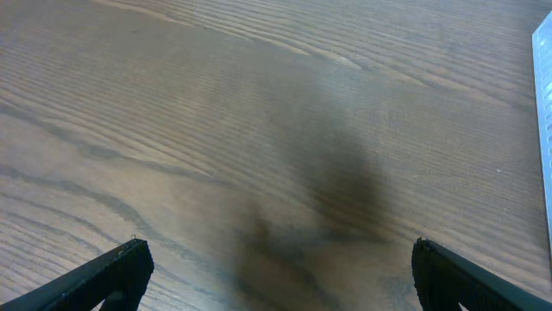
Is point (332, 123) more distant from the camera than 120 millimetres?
Yes.
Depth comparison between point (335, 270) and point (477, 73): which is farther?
point (477, 73)
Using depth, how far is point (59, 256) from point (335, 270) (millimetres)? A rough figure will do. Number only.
221
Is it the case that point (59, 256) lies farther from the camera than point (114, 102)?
No.
